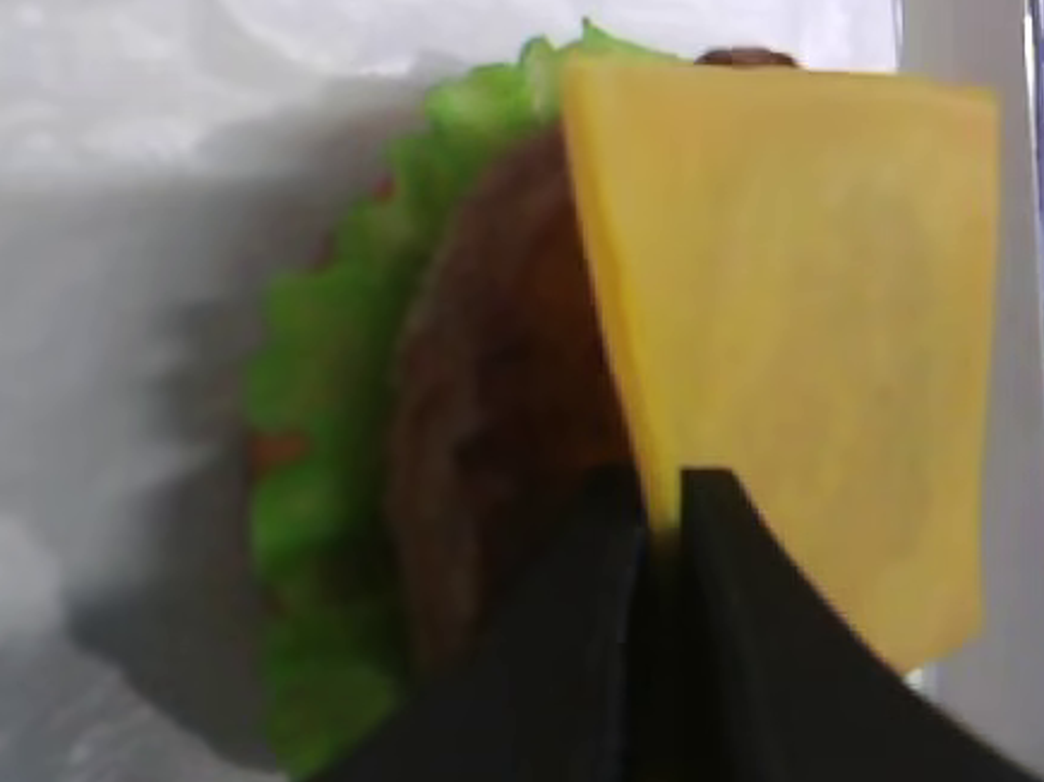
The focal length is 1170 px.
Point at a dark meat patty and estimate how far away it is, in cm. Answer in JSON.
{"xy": [507, 413], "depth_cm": 11.8}
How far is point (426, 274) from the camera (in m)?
0.12
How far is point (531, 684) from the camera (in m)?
0.08
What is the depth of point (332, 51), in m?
0.15
